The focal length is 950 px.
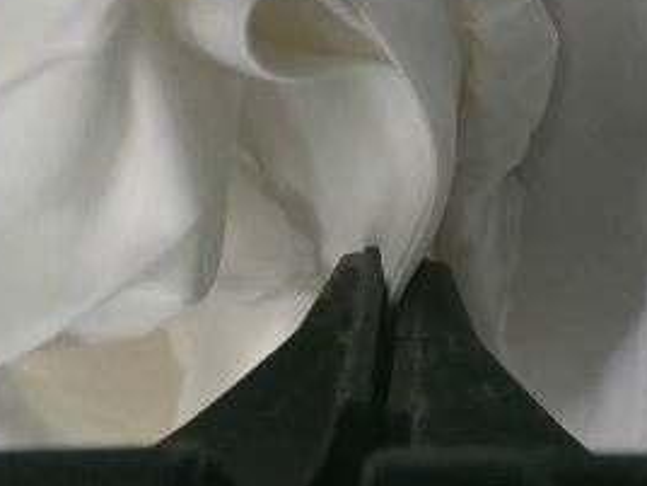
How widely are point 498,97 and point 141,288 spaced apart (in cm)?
6.7

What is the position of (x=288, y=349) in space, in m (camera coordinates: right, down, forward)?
(-0.004, 0.011, 0.105)

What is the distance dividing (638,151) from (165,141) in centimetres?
8.2

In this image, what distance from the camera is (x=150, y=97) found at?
5.78 inches

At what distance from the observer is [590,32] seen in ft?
0.53

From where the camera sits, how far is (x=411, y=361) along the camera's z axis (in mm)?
99

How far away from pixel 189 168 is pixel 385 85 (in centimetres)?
3.3

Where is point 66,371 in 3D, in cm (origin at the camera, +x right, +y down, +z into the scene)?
(-4.9, 2.4, 19.3)

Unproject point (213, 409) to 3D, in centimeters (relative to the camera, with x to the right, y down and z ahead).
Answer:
(-1.0, 1.5, 9.1)

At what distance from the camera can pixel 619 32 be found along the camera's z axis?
0.518ft

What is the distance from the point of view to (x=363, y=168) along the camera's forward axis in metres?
0.15

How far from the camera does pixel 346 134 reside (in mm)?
155

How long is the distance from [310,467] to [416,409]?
0.059ft

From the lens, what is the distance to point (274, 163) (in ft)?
0.55

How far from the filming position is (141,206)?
149 millimetres

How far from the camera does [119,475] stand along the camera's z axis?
0.116 ft

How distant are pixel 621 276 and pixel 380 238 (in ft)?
0.17

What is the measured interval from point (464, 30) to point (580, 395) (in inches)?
3.21
